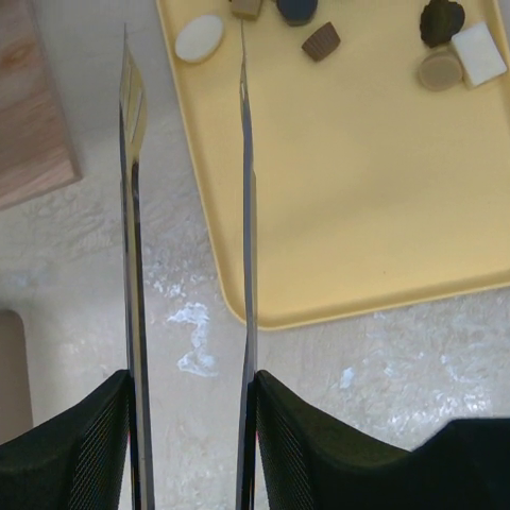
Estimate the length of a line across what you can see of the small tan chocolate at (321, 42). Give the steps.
Actual span: about 2.3 cm
Edge pixels: (309, 54), (335, 31)
Span in pixels = sqrt((335 - 309)^2 + (54 - 31)^2) = 35 px
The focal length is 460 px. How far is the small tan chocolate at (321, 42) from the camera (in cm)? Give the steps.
Distance = focal length * actual span / span in pixels = 460 * 2.3 / 35 = 30.2 cm
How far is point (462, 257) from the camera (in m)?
0.315
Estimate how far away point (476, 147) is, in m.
0.311
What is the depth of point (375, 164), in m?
0.327
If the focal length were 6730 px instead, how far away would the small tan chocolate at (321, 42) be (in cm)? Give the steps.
Distance = focal length * actual span / span in pixels = 6730 * 2.3 / 35 = 442.3 cm
